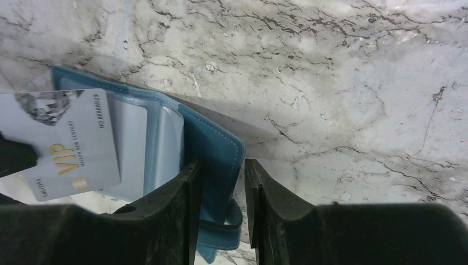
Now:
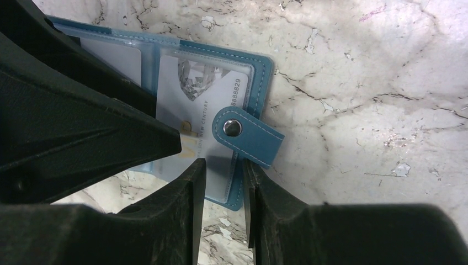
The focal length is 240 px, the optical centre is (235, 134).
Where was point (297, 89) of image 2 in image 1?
[280, 133]
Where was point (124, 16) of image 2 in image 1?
[125, 40]
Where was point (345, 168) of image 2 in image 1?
[308, 192]
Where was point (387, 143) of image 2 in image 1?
[339, 178]
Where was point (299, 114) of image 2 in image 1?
[279, 151]
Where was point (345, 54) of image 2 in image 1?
[321, 115]
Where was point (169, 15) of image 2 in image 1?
[174, 52]
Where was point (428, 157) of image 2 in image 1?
[364, 190]
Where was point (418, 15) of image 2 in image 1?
[373, 99]
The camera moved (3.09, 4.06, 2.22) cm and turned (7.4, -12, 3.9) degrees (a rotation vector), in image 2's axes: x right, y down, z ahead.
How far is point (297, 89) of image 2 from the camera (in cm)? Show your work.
In image 1: (280, 133)
Lens distortion: small
With the camera's turn undone = (280, 133) rotated by (-7.4, 12, -3.9) degrees = (336, 160)
Shift in y = 160 − 89 = 71 px
Pixels from centre = 160 − 134 = 26 px
Depth = (focal length × move down − pixels from centre × move ahead) / shift = (240 × 4.06 − 26 × 2.22) / 71 = (974.4 − 57.72) / 71 = 916.68 / 71 = 12.9 cm
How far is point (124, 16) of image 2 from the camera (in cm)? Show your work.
In image 1: (125, 40)
Lens distortion: small
With the camera's turn undone = (125, 40) rotated by (-7.4, 12, -3.9) degrees = (180, 85)
Shift in y = 85 − 16 = 69 px
Pixels from centre = 85 − 134 = -49 px
Depth = (focal length × move down − pixels from centre × move ahead) / shift = (240 × 4.06 − (-49) × 2.22) / 69 = (974.4 − (-108.78)) / 69 = 1083.18 / 69 = 15.7 cm
